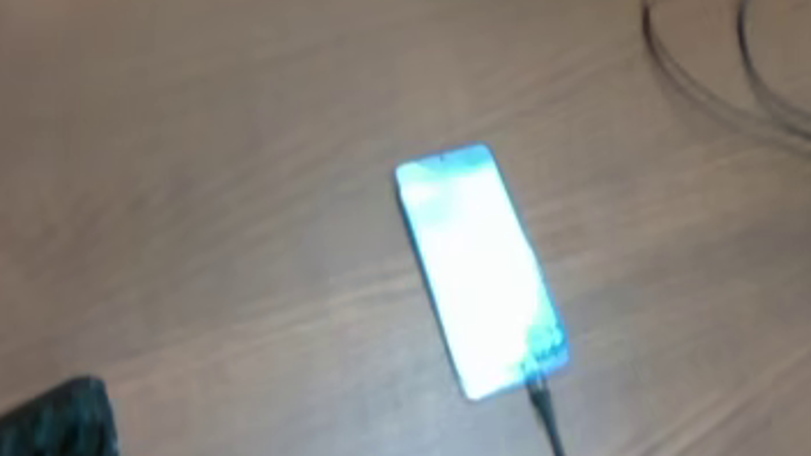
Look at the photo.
Prompt: how long the phone located at (x=478, y=270) is?
[a] 17.0 cm [b] 7.9 cm
Response: a

Prompt: Could you tell me the width of the phone located at (x=478, y=270)?
[a] 7.5 cm [b] 12.5 cm
Response: a

Prompt: camera to the phone located at (x=478, y=270) distance pls
[a] 20.8 cm [b] 32.5 cm [c] 78.9 cm [d] 50.6 cm
Response: d

